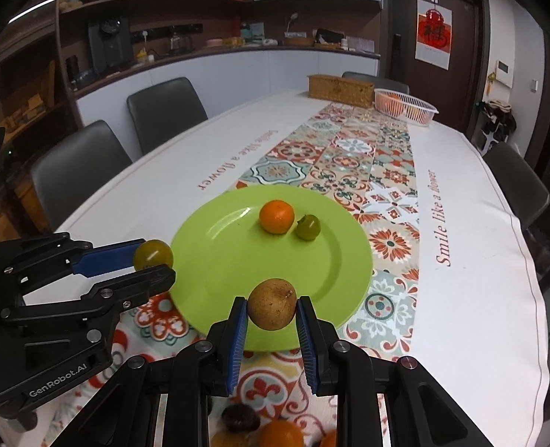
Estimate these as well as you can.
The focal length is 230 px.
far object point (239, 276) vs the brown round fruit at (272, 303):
point (239, 276)
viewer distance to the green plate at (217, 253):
10 in
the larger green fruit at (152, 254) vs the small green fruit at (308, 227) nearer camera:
the larger green fruit
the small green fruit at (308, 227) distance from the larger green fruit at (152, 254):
7 in
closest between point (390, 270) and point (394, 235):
point (390, 270)
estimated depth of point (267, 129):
21 in
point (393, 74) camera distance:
62 in
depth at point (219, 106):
51 in
